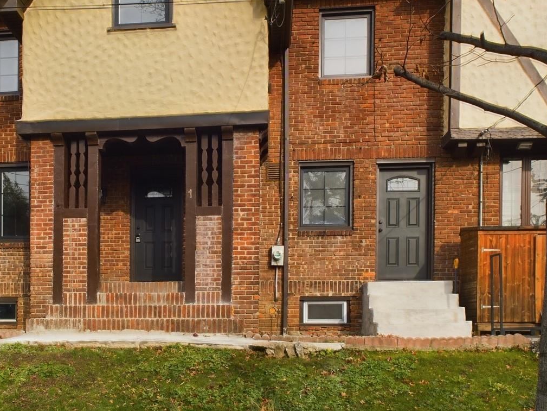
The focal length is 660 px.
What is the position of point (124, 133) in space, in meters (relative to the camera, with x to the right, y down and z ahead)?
(-2.66, -1.28, 11.57)

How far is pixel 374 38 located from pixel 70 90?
6016 millimetres

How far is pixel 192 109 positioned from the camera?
11476mm

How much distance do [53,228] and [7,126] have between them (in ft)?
10.4

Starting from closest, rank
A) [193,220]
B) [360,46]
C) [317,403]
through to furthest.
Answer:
1. [317,403]
2. [193,220]
3. [360,46]

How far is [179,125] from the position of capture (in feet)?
37.5

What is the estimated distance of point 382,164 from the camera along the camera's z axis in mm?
13333

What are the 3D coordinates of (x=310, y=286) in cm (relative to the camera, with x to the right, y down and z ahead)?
(68, 155, 1304)

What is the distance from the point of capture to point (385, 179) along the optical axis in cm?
1341

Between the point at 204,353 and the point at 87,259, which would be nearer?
the point at 204,353

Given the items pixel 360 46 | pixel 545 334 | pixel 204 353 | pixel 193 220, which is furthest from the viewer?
pixel 360 46

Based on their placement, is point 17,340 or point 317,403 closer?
point 317,403

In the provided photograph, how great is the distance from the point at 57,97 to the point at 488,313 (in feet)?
26.9

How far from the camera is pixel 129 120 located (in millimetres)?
11481

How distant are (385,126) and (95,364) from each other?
7.44 metres

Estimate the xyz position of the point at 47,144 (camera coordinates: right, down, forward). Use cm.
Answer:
(-412, -112, 1167)

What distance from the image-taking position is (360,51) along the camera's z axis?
13435 mm

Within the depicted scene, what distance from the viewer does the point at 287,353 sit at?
9.25 metres

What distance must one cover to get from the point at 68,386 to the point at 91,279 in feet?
12.4

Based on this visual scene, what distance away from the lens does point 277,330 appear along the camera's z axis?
42.5 ft

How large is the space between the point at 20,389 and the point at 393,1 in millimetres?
9831

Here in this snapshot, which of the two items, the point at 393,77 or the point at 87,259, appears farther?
the point at 393,77

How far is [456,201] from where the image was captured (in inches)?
518
